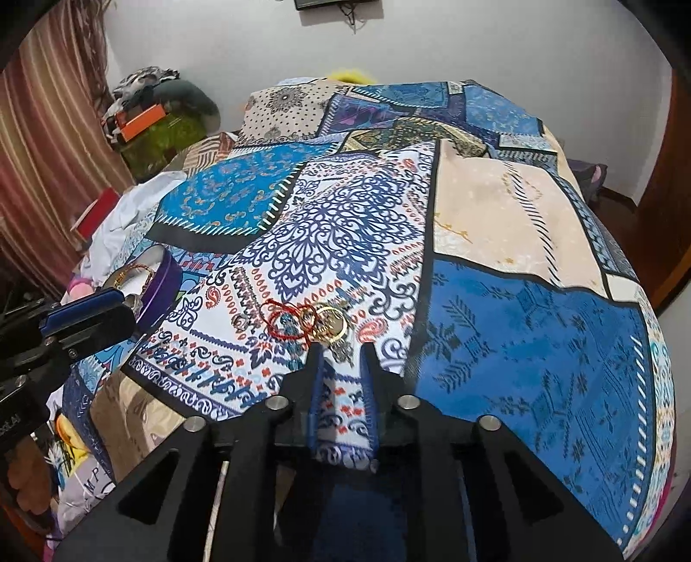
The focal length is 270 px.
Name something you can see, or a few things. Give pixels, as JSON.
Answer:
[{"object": "small silver ring", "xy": [240, 321]}]

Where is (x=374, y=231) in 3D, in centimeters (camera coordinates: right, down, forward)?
(2.6, -3.8, 18.1)

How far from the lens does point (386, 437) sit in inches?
2.59

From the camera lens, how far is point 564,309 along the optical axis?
0.406ft

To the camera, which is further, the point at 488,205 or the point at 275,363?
the point at 488,205

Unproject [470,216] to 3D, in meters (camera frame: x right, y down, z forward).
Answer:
(0.109, -0.056, 0.193)

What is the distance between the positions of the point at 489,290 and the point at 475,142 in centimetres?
36.7

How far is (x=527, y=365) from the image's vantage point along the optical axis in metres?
0.10

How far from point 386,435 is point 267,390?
70 mm

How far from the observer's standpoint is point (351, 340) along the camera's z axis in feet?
0.44

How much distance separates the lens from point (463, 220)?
0.619 feet

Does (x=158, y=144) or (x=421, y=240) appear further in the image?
(x=158, y=144)

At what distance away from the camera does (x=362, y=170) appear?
233 millimetres

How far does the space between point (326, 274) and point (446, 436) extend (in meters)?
0.12

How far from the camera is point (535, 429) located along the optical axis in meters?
0.08

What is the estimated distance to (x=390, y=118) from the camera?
1.751 ft

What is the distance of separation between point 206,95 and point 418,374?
1819 mm

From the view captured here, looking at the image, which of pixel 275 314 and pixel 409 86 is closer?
pixel 275 314
